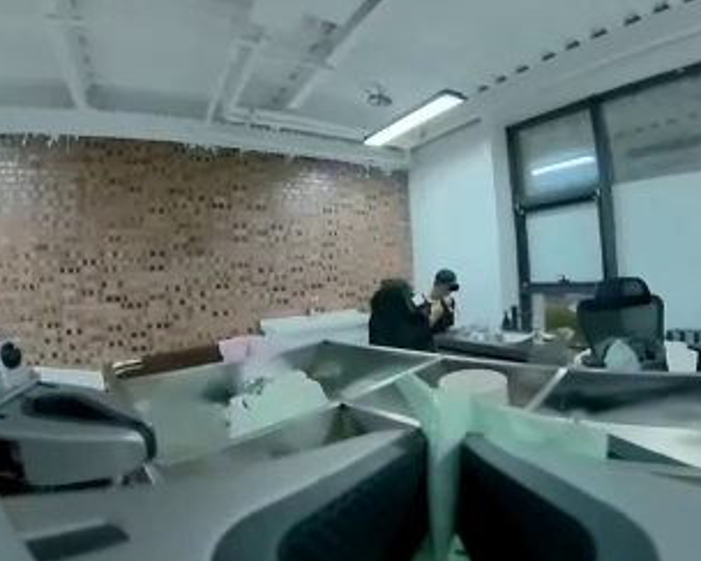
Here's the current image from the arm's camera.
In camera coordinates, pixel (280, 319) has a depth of 3.59 meters.
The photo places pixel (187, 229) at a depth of 3.23 meters.
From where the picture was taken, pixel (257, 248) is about 3.48 meters away.
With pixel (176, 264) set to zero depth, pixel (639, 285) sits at -1.70 meters.
